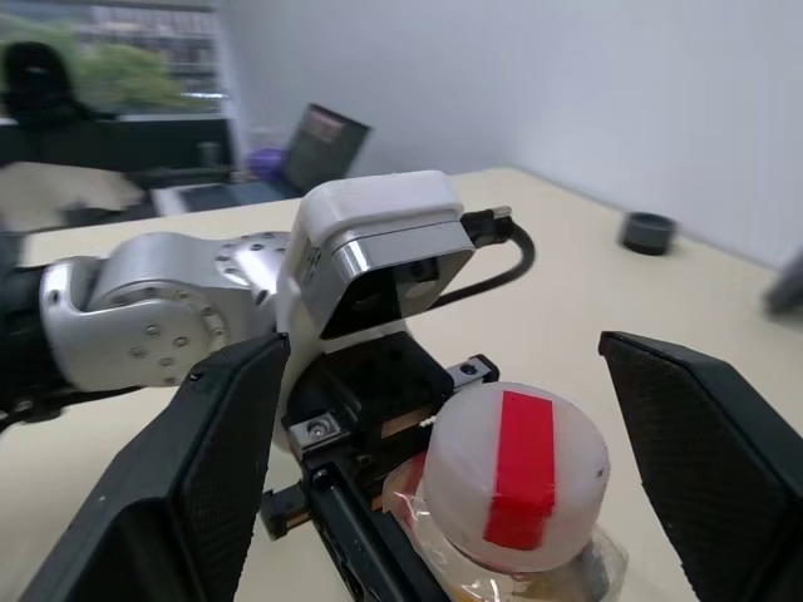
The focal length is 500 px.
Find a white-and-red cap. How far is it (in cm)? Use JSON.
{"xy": [517, 469], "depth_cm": 9.3}
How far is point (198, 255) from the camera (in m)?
0.20
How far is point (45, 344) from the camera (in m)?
0.18
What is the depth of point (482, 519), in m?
0.09
